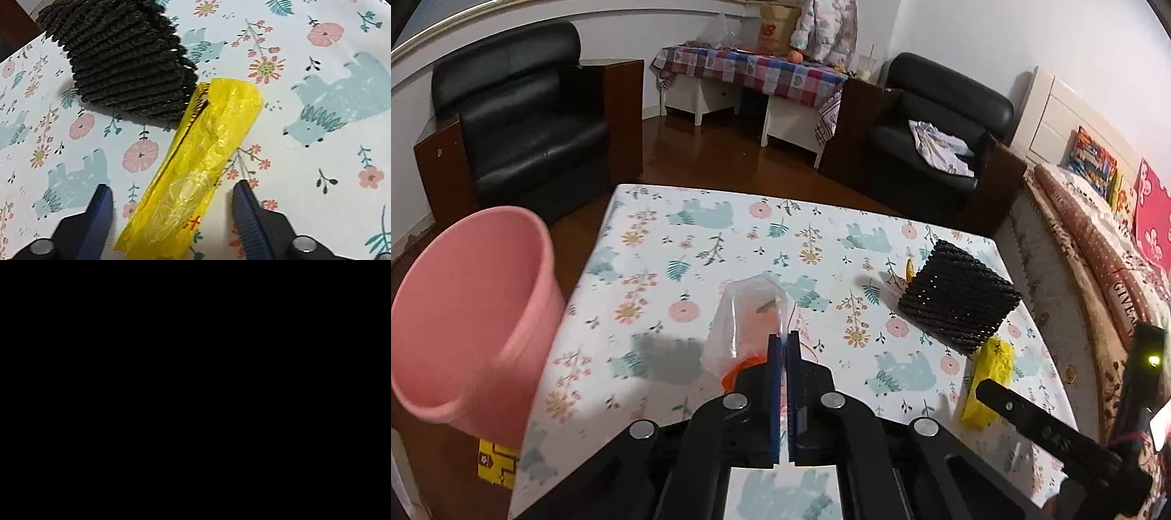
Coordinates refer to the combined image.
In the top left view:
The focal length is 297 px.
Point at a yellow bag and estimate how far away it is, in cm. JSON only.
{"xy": [200, 170], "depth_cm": 11.7}
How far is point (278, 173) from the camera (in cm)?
12.6
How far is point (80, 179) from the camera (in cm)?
17.9
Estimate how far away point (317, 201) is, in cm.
11.1
